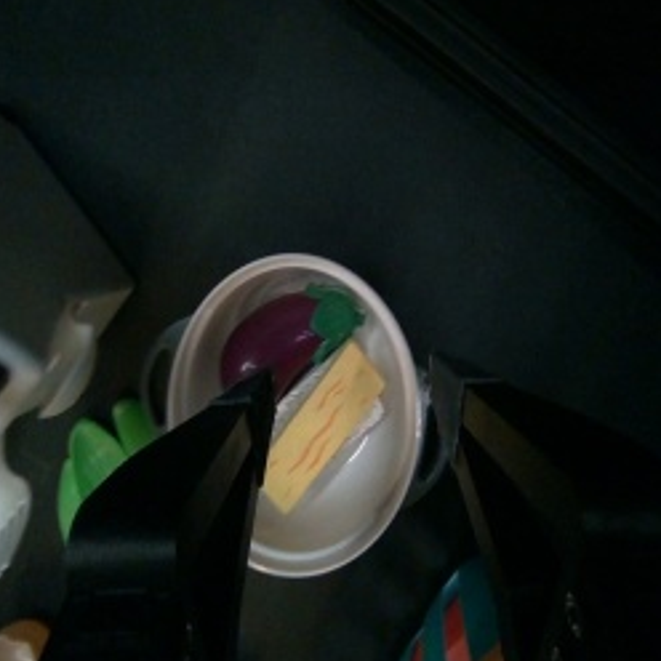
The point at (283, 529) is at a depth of 22.3 centimeters.
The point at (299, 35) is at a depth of 22.3 centimeters.
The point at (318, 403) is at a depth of 22.1 centimeters.
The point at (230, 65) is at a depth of 22.5 centimeters.
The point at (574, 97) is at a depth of 22.1 centimeters.
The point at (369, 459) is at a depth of 22.7 centimeters.
